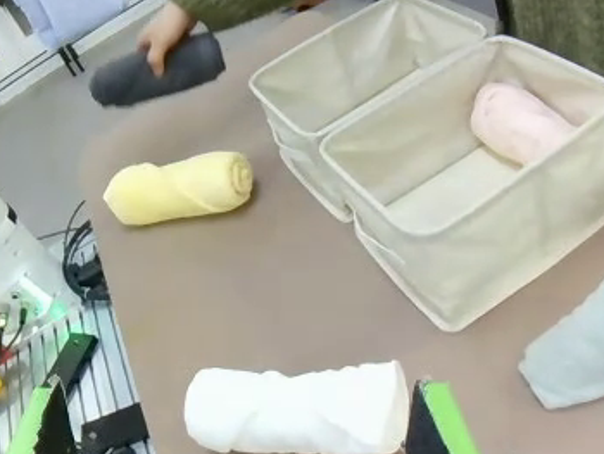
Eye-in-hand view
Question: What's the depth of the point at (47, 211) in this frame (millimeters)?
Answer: Depth: 2857 millimeters.

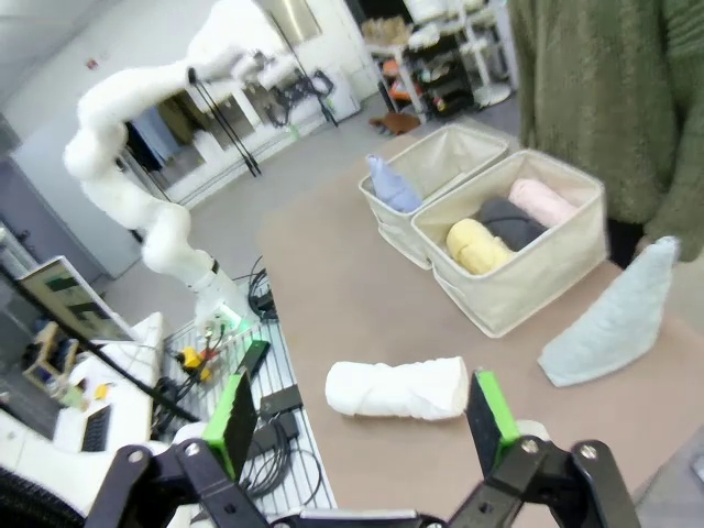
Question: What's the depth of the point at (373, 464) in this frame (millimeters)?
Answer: Depth: 557 millimeters.

